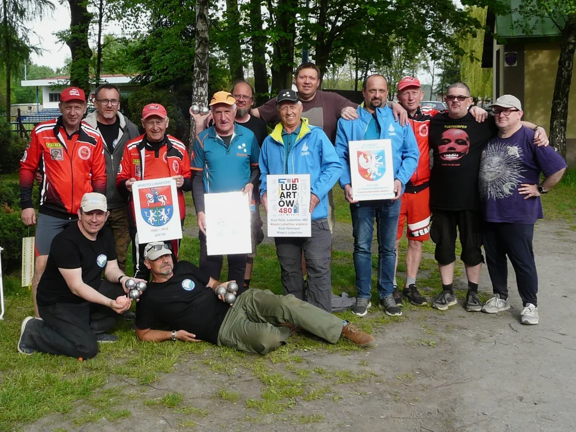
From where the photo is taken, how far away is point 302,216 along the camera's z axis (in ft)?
18.4

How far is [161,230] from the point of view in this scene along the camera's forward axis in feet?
18.6

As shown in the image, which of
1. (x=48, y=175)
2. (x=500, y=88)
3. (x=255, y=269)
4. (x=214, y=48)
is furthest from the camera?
(x=500, y=88)

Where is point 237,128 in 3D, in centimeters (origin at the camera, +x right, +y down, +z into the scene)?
(-50, -86, 593)

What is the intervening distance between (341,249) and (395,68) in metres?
33.0

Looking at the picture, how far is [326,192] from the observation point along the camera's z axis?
5699 mm

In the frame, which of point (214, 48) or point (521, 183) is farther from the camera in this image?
point (214, 48)

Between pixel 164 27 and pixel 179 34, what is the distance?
1.24 m

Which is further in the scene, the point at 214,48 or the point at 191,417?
the point at 214,48

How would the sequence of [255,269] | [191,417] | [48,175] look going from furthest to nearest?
[255,269] > [48,175] > [191,417]

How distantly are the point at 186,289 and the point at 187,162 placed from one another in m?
1.35

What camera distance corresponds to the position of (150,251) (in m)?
5.22

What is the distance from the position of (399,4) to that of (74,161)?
41.5 ft

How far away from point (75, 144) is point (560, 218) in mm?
9390

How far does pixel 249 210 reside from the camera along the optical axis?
5820 millimetres

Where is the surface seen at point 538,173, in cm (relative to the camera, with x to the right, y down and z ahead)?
(245, -41, 591)

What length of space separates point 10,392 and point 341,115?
388cm

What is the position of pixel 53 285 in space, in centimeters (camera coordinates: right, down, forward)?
(-207, 61, 534)

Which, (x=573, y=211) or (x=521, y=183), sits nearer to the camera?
(x=521, y=183)

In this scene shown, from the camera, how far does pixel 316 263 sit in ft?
19.0

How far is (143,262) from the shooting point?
5.98 metres

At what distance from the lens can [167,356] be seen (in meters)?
5.17

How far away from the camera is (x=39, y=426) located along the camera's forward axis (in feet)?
13.2
